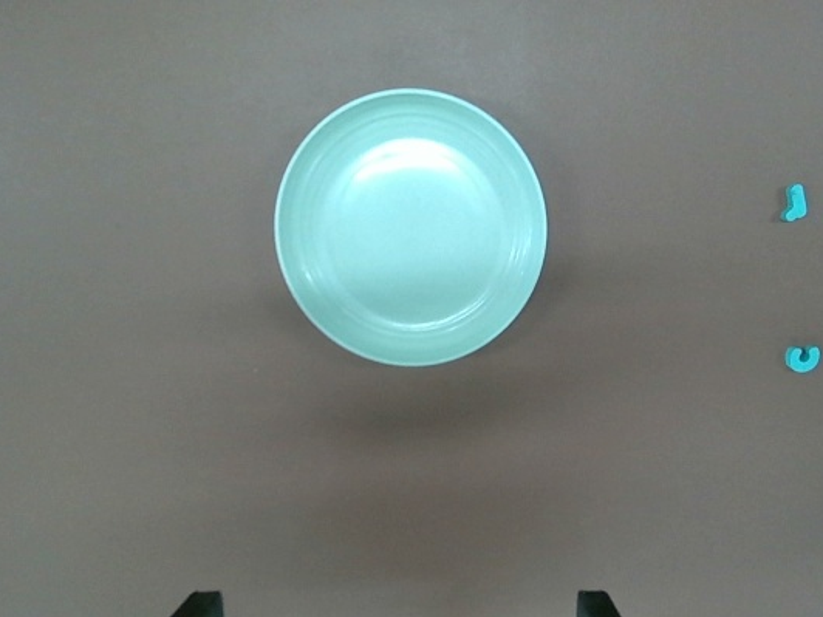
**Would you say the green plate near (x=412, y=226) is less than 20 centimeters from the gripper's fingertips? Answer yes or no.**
No

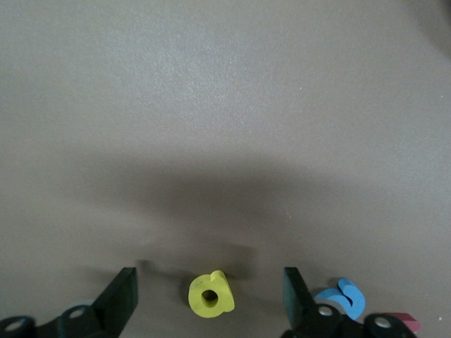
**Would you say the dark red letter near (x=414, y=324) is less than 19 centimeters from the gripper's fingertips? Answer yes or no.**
Yes

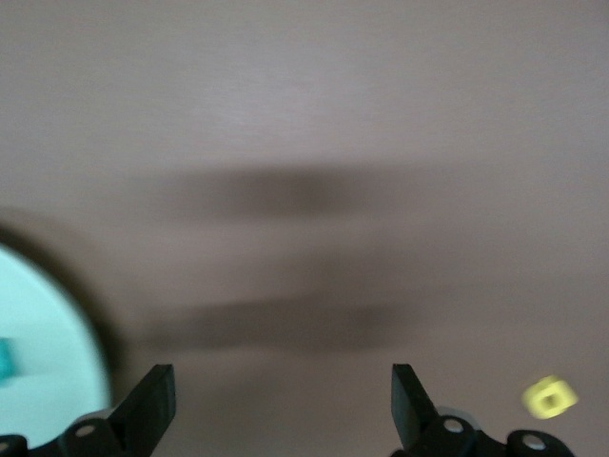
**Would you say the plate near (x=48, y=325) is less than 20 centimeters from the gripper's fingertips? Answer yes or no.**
Yes

